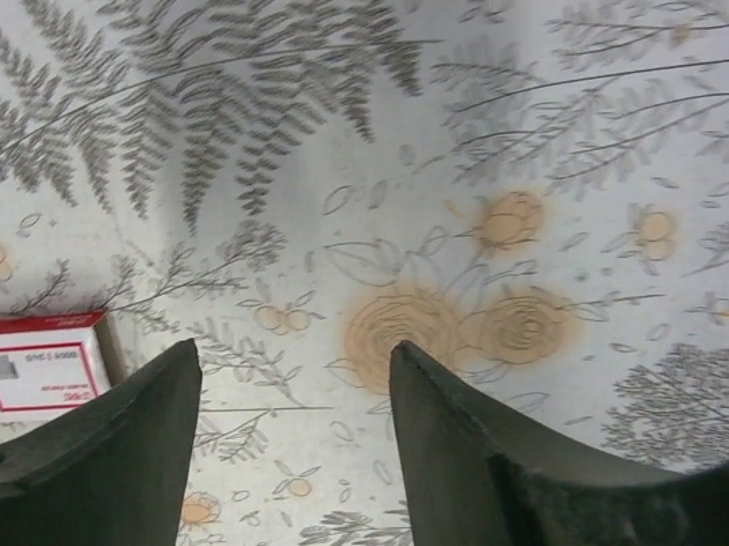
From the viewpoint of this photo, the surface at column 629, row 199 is 19.2 cm away.
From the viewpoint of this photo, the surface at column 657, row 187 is 19.0 cm away.
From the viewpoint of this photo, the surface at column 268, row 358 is 21.5 cm away.
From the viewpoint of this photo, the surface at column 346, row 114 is 18.2 cm away.
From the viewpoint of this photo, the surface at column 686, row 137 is 18.5 cm away.
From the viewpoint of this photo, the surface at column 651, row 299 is 20.4 cm away.
